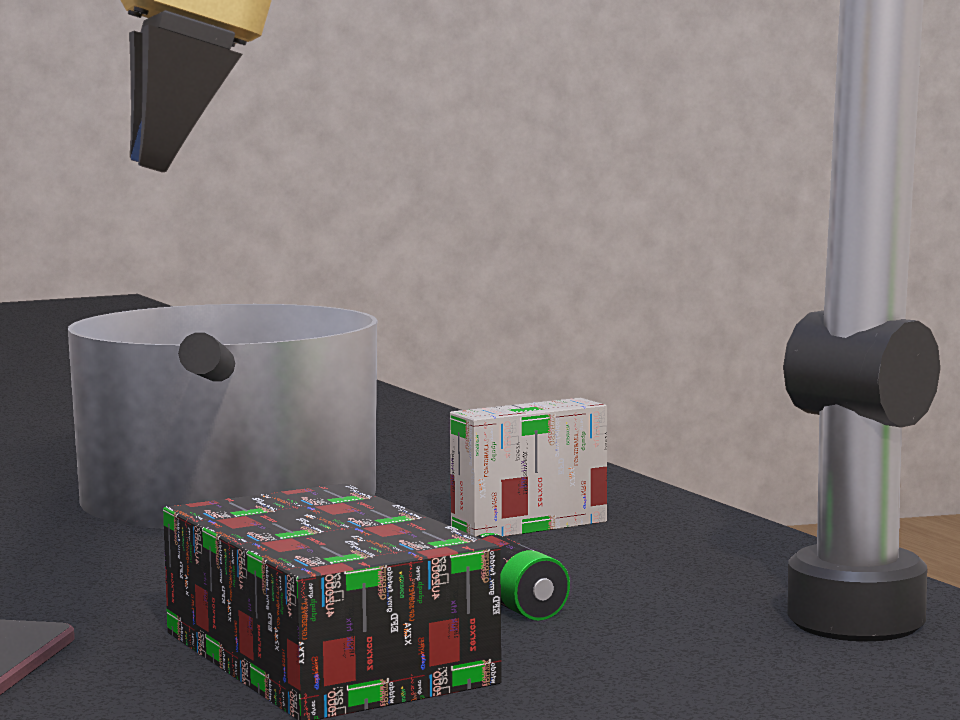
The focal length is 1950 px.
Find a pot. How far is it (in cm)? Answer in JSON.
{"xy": [225, 419], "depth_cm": 118.3}
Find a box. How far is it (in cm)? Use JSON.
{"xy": [528, 467], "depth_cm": 117.3}
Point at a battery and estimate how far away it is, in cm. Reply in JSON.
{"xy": [530, 579], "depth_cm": 99.1}
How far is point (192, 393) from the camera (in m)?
1.180
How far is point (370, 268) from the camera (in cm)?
439.8
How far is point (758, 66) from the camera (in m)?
4.540
